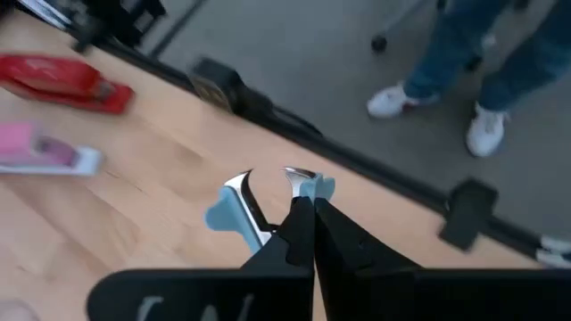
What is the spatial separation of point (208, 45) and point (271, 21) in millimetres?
356

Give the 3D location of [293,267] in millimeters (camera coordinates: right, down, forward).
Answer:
(1, 21, 58)

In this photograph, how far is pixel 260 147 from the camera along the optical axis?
30.0 centimetres

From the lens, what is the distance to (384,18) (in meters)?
1.408

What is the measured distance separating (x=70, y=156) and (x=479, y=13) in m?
0.983

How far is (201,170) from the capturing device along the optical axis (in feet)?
0.986

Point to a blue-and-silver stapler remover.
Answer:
(234, 211)

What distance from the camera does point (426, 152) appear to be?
112.9cm

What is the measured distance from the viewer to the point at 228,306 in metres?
0.035

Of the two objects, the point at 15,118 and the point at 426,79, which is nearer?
the point at 15,118

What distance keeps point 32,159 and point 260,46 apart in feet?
4.363

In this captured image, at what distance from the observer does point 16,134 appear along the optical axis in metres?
0.260

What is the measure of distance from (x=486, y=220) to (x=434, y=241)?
4.5cm

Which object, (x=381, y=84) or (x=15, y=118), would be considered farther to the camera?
(x=381, y=84)

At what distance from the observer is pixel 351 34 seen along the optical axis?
1.404 m

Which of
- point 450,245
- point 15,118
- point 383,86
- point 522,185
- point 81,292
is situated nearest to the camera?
point 450,245

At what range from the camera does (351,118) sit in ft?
4.059

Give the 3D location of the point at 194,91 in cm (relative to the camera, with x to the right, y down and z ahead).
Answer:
(-10.9, -8.5, 33.9)
